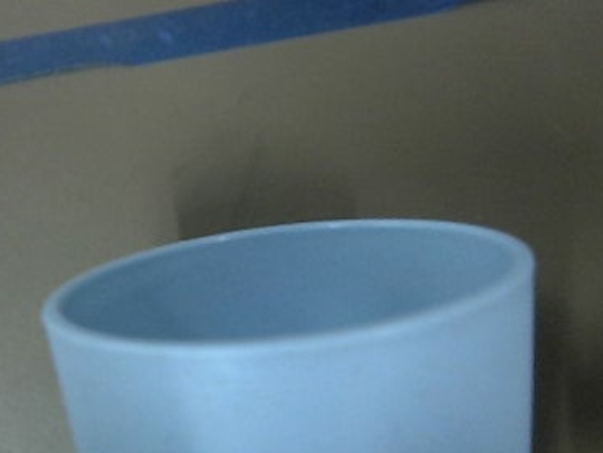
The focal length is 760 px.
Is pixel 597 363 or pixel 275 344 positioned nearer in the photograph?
pixel 275 344

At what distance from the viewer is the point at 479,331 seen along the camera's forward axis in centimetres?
11.9

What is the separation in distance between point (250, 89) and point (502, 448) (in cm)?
9.0

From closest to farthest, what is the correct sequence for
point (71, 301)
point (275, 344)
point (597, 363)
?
1. point (275, 344)
2. point (71, 301)
3. point (597, 363)

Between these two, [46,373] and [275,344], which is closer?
[275,344]

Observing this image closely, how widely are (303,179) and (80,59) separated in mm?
55

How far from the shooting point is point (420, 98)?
16.9 centimetres

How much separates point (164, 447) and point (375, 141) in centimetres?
8.7

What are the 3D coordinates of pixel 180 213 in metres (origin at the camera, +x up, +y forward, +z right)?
(0.003, 0.168, -0.027)

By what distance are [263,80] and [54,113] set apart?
47 millimetres

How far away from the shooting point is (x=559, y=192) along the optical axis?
17.1 cm

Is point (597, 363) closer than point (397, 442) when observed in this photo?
No

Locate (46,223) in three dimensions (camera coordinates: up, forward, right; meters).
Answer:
(0.001, 0.167, -0.057)

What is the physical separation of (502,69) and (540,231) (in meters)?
0.036

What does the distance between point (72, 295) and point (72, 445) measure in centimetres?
4.0

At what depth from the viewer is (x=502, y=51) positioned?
169 mm

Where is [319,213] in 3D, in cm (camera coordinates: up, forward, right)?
(0.3, 16.9, 0.4)

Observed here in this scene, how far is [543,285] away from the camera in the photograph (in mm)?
172

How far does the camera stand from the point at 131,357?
10.8 centimetres

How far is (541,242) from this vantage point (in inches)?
6.74

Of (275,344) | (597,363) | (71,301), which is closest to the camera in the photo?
(275,344)

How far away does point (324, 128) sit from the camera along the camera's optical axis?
0.168 meters

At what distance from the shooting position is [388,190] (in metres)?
0.169
